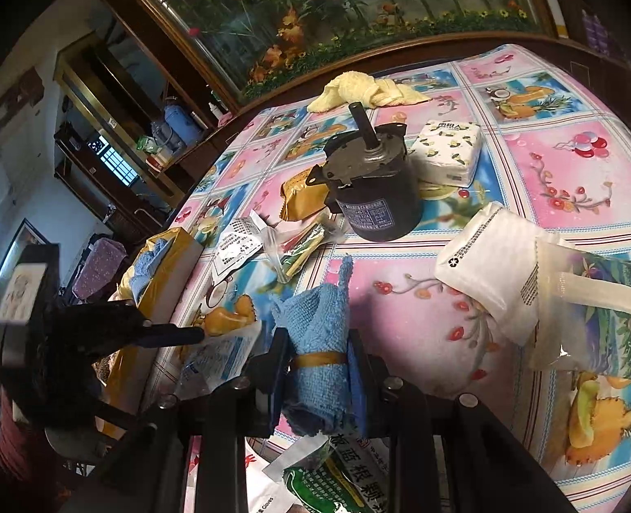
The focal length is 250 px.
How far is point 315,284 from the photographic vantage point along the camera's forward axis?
0.582 ft

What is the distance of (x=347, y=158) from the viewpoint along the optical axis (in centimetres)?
15.2

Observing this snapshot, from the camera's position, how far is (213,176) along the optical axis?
1.542 feet

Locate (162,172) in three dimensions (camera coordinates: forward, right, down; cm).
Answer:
(172.3, -126.1, -71.0)

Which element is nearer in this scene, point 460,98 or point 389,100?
point 460,98

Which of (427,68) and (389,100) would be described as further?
(427,68)

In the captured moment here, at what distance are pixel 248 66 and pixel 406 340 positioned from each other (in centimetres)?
154.3

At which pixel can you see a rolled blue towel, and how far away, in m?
(317, 320), 0.116 m

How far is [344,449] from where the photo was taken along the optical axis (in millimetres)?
90

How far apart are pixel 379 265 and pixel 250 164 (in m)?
0.345

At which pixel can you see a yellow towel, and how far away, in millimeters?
[361, 91], 308 millimeters

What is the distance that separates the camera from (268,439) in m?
0.119

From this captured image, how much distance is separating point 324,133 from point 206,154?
55.08 inches

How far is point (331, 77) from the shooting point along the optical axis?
98.7 centimetres

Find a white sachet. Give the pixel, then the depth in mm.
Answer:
[237, 246], 245 mm

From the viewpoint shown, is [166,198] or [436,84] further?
[166,198]

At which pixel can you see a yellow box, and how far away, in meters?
[164,275], 0.250 meters

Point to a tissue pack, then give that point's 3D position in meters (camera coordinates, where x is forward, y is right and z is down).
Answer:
[451,151], at (0.157, 0.100, -0.079)

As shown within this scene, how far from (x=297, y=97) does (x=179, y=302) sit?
1244 millimetres

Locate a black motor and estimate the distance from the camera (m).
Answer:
(373, 184), 0.132 m

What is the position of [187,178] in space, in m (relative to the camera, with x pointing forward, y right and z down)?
(1.911, -1.108, -0.686)

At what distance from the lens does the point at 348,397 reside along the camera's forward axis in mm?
90

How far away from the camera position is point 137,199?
303.1 centimetres
